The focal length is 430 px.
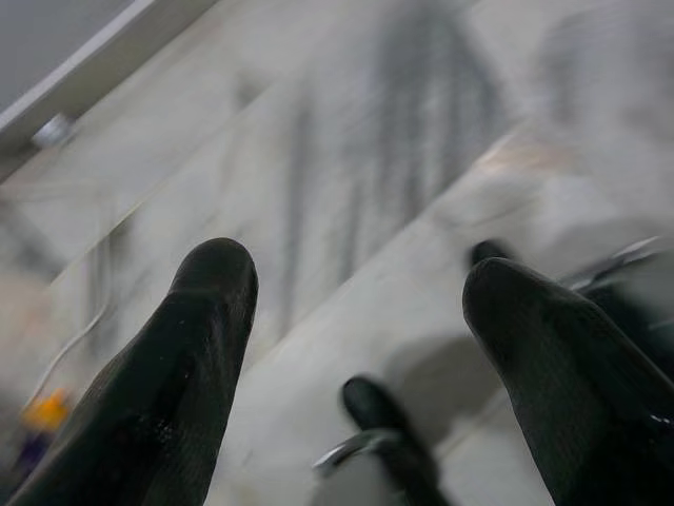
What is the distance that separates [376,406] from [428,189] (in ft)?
1.08

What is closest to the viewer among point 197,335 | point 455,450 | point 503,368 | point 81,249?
point 197,335

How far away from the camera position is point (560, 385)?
6.9 cm

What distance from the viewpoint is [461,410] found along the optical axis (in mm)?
612

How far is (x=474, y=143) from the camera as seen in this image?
656 millimetres

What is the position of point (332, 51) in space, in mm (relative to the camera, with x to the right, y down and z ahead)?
(-18, -344, 722)

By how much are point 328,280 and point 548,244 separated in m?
0.33

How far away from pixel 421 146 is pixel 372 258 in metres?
0.19

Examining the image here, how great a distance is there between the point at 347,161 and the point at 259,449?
459mm

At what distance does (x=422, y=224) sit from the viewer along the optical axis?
2.138ft

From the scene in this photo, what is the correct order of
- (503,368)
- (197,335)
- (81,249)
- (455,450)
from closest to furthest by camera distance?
(197,335) → (503,368) → (455,450) → (81,249)

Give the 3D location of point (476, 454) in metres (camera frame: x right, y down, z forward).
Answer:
(0.190, 0.285, 0.602)

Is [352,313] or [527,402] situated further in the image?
[352,313]

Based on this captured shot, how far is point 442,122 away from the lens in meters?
0.66

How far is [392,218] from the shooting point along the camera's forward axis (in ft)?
2.15

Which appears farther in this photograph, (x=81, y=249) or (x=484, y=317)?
(x=81, y=249)

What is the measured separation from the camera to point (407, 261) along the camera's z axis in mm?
648

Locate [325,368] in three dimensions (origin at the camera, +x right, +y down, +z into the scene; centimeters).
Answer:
(-2.5, 17.3, 64.0)

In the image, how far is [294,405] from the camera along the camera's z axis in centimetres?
63.8

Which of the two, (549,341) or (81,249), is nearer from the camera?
(549,341)

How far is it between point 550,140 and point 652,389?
26.78 inches

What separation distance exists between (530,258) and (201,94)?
604mm

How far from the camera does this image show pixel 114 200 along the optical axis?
70.7 cm
